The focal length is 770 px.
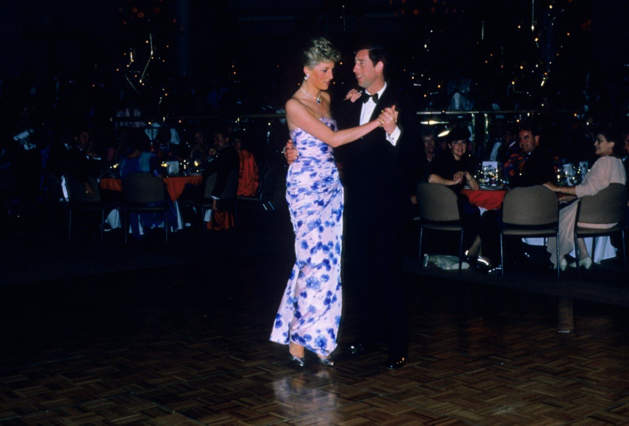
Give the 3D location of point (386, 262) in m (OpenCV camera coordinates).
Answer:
(0.34, 0.23, 3.59)

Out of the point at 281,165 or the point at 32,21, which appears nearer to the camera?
the point at 281,165

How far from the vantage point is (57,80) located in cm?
1180

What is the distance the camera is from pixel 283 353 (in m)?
3.96

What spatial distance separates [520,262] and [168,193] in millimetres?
3757

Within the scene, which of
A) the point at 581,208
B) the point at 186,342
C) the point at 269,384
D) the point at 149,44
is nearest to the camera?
the point at 269,384

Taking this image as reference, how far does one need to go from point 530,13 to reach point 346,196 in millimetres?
7621

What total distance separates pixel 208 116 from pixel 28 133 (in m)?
2.46

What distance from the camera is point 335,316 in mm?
3678

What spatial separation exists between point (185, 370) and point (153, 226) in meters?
4.74

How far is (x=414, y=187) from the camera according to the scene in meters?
6.88

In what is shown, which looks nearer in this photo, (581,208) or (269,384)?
(269,384)

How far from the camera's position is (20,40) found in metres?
13.9

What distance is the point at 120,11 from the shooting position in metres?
12.4

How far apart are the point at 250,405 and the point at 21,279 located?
3.78 m

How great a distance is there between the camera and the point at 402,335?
3629mm

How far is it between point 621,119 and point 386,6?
404 inches

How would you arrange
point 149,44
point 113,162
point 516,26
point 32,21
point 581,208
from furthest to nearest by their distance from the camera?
point 32,21
point 149,44
point 516,26
point 113,162
point 581,208

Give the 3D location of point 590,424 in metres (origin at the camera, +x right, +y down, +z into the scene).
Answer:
(1.03, 0.79, 2.85)

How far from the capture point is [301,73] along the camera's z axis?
11883mm

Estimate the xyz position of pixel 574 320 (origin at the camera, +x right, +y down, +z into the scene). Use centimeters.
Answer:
(155, 64, 458)

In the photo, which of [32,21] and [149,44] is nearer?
[149,44]

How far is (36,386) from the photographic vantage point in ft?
11.3
